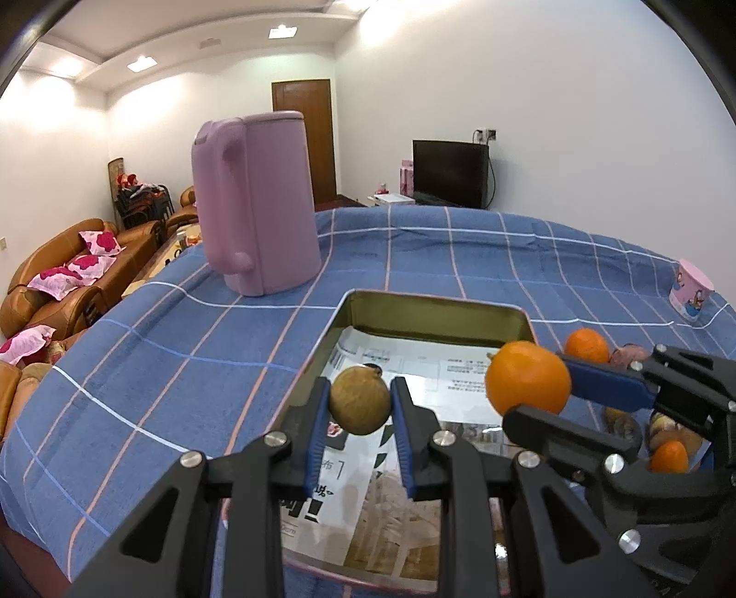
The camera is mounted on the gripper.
- How far does the camera sit from point 233,405?
a) 0.32 meters b) 0.11 meters c) 0.53 meters d) 0.19 meters
- d
- Could you estimate how far point 436,137 is from the camera?
a) 1.27 meters b) 1.82 meters
- b
- Any idea how far point 331,402 is from point 298,85?
a) 2.33 meters b) 0.60 meters c) 4.60 meters d) 1.18 meters
- c
- Please report the distance between the lens and point 331,402.
a) 0.23 meters b) 0.05 meters c) 0.11 meters
- c
- Camera-to-point 365,97 range?
a) 4.75 meters b) 15.86 meters c) 2.60 meters d) 8.68 meters
- c
- I need to know which of point 152,236 and point 346,154 is farther from the camera.
a) point 346,154 b) point 152,236
- a
- Is point 298,85 less than 5 meters away from where the picture was taken?
a) Yes b) No
- a
